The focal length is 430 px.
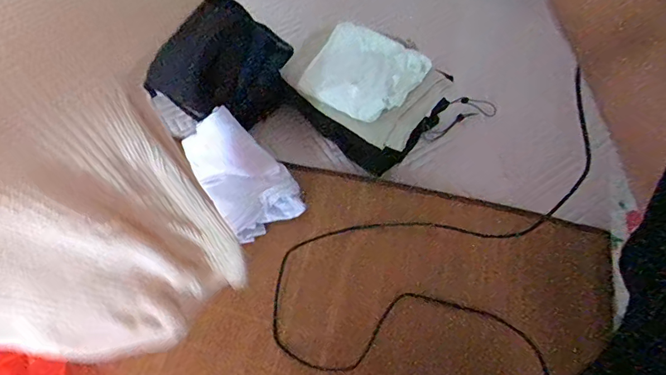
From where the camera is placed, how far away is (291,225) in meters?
0.761

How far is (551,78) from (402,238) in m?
0.548

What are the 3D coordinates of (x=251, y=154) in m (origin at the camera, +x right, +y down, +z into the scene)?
(-0.142, -0.058, 0.760)

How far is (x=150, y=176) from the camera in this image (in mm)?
369

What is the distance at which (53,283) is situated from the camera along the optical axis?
0.347 m

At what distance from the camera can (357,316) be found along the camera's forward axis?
0.685 m

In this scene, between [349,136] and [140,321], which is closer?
[140,321]

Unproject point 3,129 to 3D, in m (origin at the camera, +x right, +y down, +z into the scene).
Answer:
(-0.187, -0.033, 0.246)

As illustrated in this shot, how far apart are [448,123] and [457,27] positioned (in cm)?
30.2

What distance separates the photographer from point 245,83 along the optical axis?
797 millimetres

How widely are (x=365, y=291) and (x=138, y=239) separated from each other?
0.394 meters

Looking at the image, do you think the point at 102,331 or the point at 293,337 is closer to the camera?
the point at 102,331

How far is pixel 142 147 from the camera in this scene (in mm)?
342

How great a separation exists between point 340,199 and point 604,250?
1.326 ft

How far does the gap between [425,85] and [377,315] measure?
394mm

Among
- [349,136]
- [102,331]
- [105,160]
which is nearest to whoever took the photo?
[105,160]

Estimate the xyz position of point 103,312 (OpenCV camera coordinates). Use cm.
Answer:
(-22.1, 12.0, 41.8)

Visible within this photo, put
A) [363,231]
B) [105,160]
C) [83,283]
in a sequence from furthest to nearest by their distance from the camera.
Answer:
[363,231] → [83,283] → [105,160]

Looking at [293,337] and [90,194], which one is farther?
[293,337]

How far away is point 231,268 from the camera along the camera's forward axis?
0.548 meters

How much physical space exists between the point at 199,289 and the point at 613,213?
64.4 cm

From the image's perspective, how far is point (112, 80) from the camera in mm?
289

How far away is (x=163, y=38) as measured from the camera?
0.323 metres
